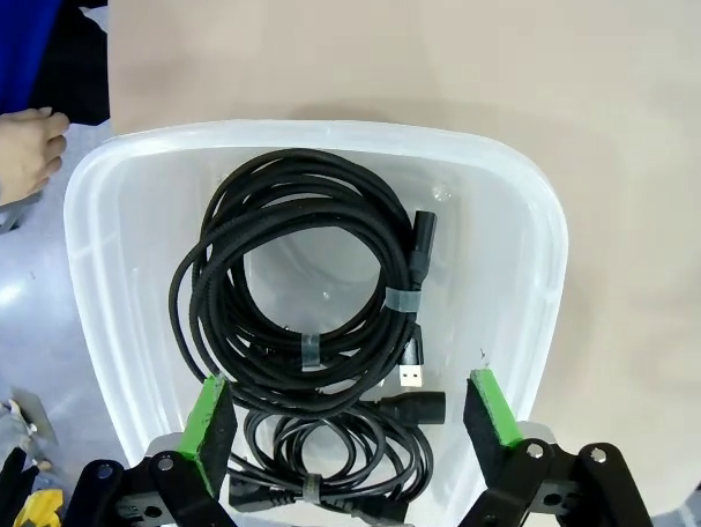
Comparing the USB plug near 411,375 and the black plug near 422,238, the more distant object is the USB plug.
With the surface at 539,475 set to zero depth, the surface at 383,75 sits at 5.8 in.
The surface at 336,311 is at a depth of 11.1 in.
The surface at 237,186 is at a depth of 7.8 in.
The z-distance from the camera to the surface at 22,507 is 68.6 in.
Of the pair the surface at 211,283 and the surface at 120,498, the one farther out is the surface at 211,283.
